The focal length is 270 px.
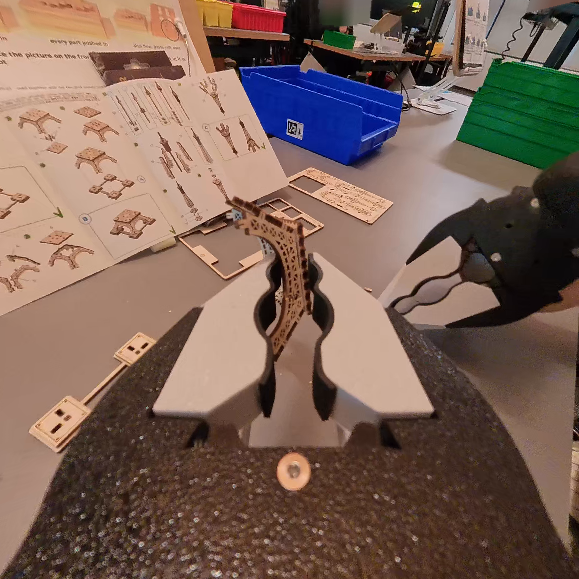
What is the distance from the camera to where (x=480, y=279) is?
221 mm

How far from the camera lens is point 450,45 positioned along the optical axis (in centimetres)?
436.4

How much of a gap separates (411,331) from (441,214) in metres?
0.44

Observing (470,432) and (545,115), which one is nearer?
(470,432)

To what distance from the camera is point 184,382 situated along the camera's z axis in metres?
0.07

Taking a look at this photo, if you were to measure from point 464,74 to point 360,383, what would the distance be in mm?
1264

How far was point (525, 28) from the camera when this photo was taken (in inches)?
176.47

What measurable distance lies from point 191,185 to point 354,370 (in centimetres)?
31.3

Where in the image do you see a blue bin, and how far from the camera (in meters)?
(322, 114), 0.494 meters

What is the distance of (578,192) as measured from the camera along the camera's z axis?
0.11 m

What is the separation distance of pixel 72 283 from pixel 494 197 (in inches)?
26.77

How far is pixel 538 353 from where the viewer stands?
265 millimetres

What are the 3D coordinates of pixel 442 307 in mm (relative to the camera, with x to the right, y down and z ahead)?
(123, 14, 216)

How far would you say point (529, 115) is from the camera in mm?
656

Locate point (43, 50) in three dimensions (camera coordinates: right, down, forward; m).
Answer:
(-0.237, -0.231, 0.266)

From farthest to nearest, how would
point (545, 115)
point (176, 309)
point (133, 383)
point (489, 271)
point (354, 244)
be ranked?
1. point (545, 115)
2. point (354, 244)
3. point (176, 309)
4. point (489, 271)
5. point (133, 383)

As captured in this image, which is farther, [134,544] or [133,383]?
[133,383]

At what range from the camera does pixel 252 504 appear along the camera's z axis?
0.05 metres

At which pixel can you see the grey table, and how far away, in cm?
(76,329), 22.6 cm

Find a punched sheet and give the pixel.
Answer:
[343, 193]
